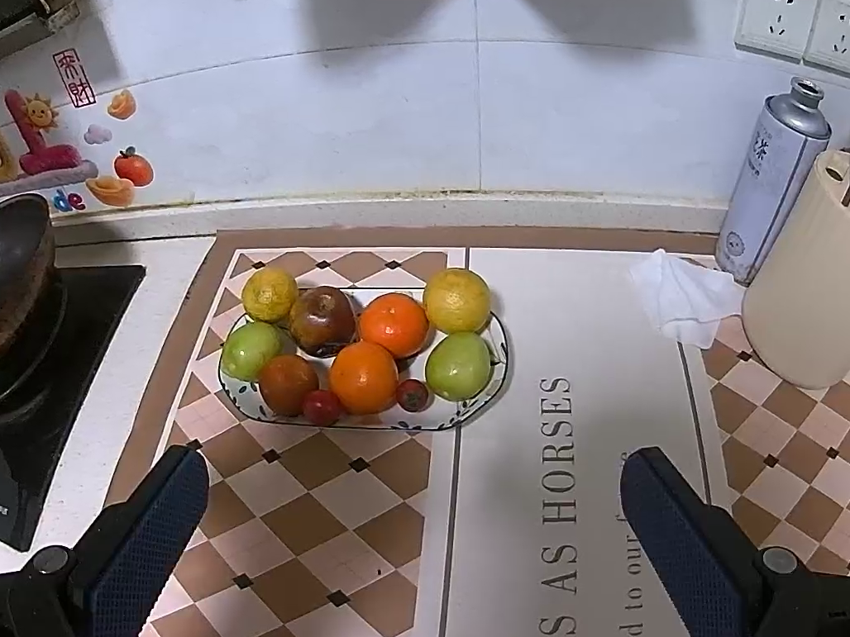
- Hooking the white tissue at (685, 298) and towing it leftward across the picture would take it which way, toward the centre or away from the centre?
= toward the centre
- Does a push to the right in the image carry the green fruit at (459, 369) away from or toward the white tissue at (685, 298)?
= toward
